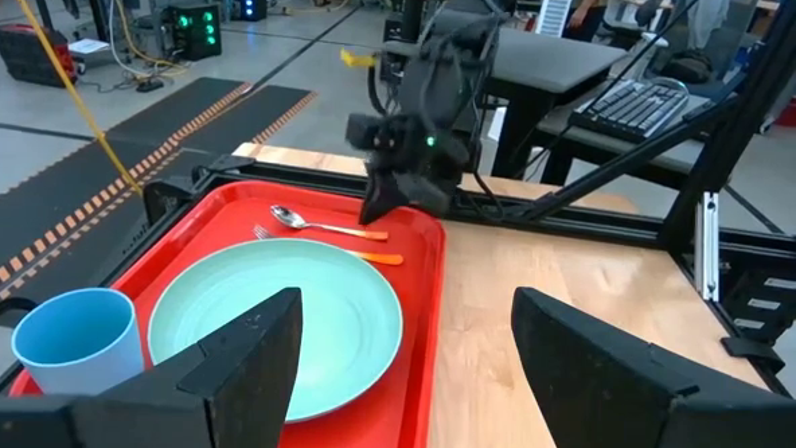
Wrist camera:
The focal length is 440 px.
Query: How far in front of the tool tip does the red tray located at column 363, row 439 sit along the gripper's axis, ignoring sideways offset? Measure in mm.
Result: Estimated 195 millimeters.
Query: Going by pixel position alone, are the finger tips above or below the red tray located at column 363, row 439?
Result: In the photo, the finger tips are above the red tray located at column 363, row 439.
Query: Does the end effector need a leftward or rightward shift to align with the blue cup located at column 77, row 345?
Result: From what I can see, left.
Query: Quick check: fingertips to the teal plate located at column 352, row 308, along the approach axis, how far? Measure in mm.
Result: 338 millimeters or so.
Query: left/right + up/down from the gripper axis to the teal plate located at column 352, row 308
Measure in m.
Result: Move the gripper 0.030 meters left and 0.188 meters down.
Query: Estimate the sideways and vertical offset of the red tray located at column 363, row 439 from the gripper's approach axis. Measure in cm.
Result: The sideways and vertical offset from the gripper's axis to the red tray located at column 363, row 439 is 1.6 centimeters left and 23.4 centimeters down.
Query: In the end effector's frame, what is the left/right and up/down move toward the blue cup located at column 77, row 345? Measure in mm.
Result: To center the blue cup located at column 77, row 345 on the tool axis, the gripper moves 250 millimeters left and 148 millimeters down.
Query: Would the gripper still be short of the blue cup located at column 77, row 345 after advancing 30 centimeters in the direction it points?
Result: no
